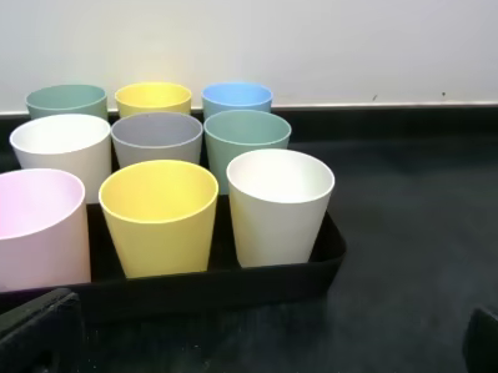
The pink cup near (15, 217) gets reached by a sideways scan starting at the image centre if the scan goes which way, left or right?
left

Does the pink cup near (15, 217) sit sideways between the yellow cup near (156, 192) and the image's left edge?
yes

